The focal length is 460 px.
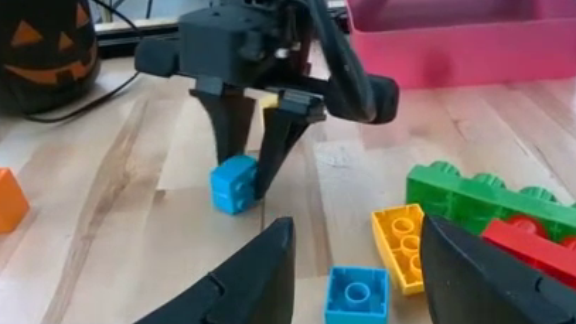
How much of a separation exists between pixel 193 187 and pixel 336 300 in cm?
17.3

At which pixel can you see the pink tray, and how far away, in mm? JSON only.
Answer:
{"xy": [473, 30], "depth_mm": 433}

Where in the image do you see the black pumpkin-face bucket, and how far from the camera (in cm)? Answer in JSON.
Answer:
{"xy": [4, 30], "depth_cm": 44.4}

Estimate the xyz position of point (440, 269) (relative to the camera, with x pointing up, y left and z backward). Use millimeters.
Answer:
(-22, -31, -91)

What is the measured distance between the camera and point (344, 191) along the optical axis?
1.136ft

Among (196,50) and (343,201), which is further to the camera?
(343,201)

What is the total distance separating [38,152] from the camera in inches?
17.42

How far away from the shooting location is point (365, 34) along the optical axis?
43.8cm

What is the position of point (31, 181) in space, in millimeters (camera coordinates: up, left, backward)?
(-17, 216, -402)

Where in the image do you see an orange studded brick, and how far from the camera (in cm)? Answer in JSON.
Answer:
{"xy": [401, 242], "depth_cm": 26.6}

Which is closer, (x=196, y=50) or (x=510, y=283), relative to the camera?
(x=510, y=283)

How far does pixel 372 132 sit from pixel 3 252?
300 millimetres

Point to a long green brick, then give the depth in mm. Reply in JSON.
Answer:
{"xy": [513, 201], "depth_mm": 270}

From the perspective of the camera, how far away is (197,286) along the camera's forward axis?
0.237 feet

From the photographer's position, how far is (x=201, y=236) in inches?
12.63

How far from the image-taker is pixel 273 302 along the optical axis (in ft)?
0.258

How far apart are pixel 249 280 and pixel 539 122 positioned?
40.3 cm

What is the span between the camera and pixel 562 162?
347 millimetres

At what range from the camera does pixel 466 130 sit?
0.400m

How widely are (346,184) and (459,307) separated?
0.271 meters

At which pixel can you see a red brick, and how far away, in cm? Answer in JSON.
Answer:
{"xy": [546, 253], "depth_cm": 23.3}

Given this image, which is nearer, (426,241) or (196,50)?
(426,241)
